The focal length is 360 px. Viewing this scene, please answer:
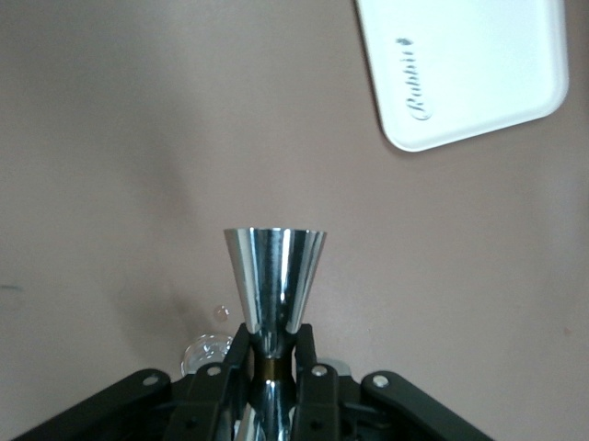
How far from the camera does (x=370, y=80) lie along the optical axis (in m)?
0.364

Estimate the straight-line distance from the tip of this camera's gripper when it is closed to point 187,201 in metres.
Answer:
0.229

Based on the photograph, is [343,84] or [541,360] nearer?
[343,84]

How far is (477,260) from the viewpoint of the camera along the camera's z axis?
42.3cm

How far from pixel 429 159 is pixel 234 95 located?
21.7 centimetres

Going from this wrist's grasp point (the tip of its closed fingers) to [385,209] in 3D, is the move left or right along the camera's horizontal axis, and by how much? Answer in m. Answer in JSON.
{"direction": "right", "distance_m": 0.106}

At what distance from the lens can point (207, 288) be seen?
37.2cm

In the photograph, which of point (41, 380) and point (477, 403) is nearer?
point (41, 380)

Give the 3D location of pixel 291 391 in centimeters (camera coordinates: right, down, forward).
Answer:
(-0.2, 6.3, 13.4)

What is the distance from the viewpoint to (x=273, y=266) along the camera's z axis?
0.410 ft

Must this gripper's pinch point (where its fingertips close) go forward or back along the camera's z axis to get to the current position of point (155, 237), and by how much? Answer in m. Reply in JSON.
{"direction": "forward", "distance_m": 0.190}

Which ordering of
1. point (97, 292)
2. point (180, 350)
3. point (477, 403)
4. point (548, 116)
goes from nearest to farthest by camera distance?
point (97, 292) → point (180, 350) → point (548, 116) → point (477, 403)

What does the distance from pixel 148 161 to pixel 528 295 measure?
47.1 cm

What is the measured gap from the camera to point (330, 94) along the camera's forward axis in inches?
14.15

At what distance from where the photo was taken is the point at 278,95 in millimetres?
351

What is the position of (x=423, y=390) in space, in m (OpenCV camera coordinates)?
(0.158, 0.207, 0.442)

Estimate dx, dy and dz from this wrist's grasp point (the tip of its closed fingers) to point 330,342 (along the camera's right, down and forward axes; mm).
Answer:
(49, 73, 243)

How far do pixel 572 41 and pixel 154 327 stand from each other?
0.553 m

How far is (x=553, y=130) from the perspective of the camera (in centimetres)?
41.0

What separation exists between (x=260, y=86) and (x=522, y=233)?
349 millimetres

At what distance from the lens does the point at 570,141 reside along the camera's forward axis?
417 millimetres

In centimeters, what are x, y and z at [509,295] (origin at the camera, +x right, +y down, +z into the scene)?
(26.3, 8.8, 44.0)

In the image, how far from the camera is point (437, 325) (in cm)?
42.9

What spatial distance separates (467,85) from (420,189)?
0.121 meters

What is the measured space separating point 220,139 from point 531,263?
39.8cm

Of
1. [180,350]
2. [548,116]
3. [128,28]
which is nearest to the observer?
[128,28]

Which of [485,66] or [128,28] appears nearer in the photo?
[128,28]
